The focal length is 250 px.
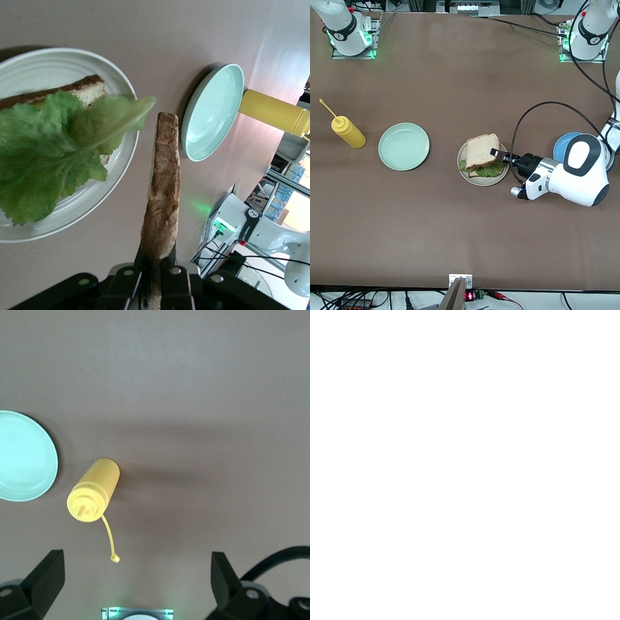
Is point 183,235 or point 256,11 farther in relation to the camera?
point 183,235

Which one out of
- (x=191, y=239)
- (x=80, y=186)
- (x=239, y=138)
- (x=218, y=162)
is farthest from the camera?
(x=191, y=239)

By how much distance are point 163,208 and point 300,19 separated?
80.3cm

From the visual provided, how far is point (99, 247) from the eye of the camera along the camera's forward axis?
0.429 metres

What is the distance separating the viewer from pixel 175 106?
407 mm

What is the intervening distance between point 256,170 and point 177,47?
3.350 feet

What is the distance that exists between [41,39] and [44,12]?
2.1 centimetres

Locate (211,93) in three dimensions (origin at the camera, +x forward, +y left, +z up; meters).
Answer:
(0.468, -0.107, 0.116)

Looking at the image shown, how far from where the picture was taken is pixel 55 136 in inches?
9.20

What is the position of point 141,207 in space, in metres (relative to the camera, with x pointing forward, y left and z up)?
(0.477, 0.024, -0.100)

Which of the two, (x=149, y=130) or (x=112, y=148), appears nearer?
(x=112, y=148)

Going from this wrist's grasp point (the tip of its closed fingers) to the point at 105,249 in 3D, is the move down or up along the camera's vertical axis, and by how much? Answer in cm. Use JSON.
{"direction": "down", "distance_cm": 10.1}

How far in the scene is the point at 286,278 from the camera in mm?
739

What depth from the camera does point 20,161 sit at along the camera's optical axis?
22.4cm

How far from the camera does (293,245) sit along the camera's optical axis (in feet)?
2.663

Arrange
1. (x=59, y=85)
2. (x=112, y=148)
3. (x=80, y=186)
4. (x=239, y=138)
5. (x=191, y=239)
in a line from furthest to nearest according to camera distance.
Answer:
(x=191, y=239) > (x=239, y=138) > (x=80, y=186) > (x=112, y=148) > (x=59, y=85)

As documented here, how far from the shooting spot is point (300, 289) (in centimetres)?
70.0

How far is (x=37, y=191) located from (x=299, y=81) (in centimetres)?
115.7

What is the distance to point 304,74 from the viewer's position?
1069 mm

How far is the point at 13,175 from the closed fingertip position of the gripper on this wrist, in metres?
0.145

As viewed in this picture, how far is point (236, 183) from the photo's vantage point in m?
0.986

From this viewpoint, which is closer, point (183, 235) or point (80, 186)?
point (80, 186)

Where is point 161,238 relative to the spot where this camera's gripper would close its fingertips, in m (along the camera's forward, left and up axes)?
(-0.041, -0.001, 0.023)

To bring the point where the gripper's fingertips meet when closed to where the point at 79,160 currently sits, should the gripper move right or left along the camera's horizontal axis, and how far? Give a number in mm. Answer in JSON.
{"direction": "left", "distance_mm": 75}

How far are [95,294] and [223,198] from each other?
88.0 cm

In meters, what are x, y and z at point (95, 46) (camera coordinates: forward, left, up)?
(0.254, 0.059, 0.108)

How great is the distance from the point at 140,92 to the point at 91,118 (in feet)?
0.340
